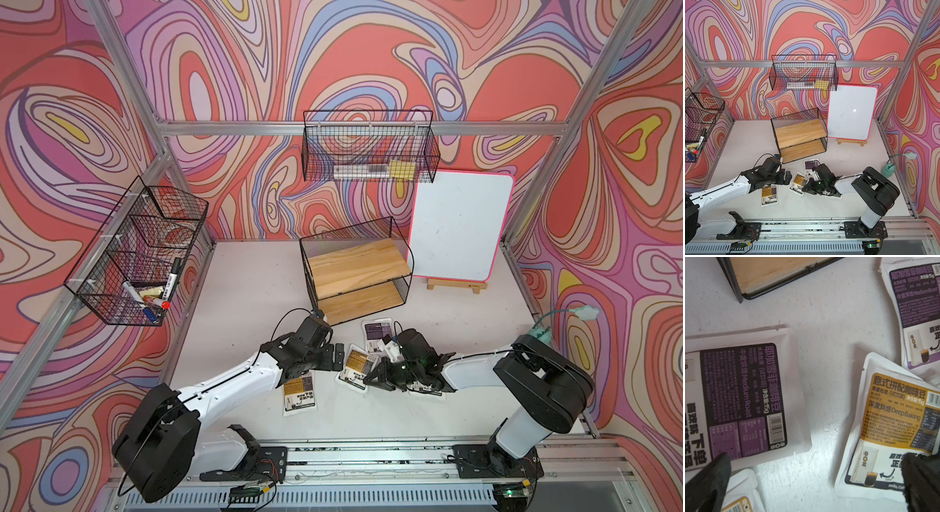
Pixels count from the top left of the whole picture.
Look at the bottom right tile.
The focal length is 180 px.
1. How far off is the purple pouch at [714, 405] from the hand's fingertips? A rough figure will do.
approx. 9 centimetres
